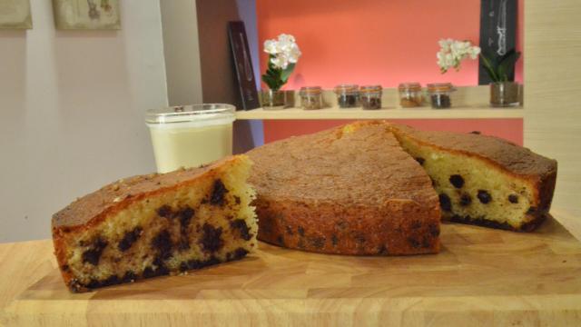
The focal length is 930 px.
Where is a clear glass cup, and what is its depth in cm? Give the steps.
Pixel: (191, 134)
Opposite edges: (152, 143), (231, 125)
Size in the image = √((231 − 152)² + (143 − 125)²) = 81 px
True size ≈ 7.2 cm
Distance from the camera = focal length × true size ÷ size in the image = 930 × 7.2 ÷ 81 = 82.7 cm
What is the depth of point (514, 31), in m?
1.205
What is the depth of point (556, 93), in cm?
107.0
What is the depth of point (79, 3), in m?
1.170
